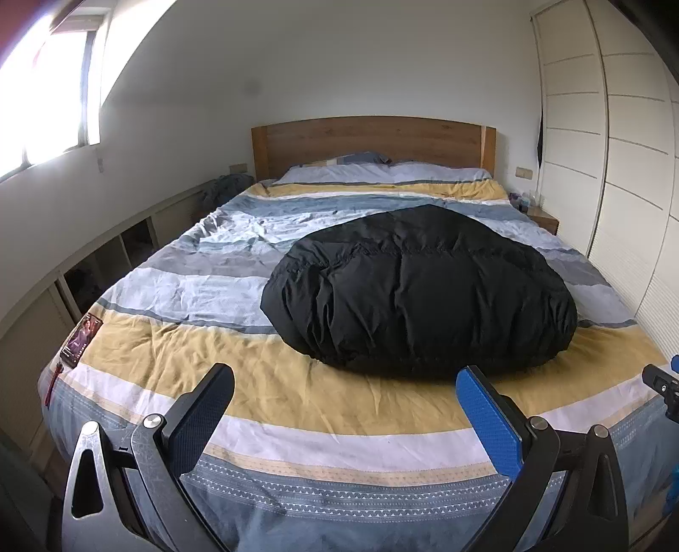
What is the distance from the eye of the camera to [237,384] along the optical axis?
36.3 centimetres

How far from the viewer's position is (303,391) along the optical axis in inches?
14.02

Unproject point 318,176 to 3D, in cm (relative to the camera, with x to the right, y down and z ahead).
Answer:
(-17.7, -73.6, 158.4)

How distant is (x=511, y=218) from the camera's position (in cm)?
105.9

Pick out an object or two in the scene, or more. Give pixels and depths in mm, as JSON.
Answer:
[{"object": "bundled black jacket", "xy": [419, 288], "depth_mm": 337}]

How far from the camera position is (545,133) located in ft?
4.471

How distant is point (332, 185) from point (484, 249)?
130.3cm

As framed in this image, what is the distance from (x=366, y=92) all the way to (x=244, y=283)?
5.603ft

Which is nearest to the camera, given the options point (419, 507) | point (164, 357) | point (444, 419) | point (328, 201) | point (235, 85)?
point (419, 507)

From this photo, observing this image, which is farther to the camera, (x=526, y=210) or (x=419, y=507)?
(x=526, y=210)

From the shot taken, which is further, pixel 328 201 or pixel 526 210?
pixel 526 210

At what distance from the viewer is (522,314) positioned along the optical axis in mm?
311

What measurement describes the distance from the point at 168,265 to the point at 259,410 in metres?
0.613

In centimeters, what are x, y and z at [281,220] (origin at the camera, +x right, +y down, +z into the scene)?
(-26.7, -28.7, 104.4)

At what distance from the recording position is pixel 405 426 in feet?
0.987

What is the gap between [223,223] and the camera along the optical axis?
1.050m

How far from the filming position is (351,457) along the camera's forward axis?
0.878 ft

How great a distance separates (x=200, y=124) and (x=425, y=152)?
1742mm
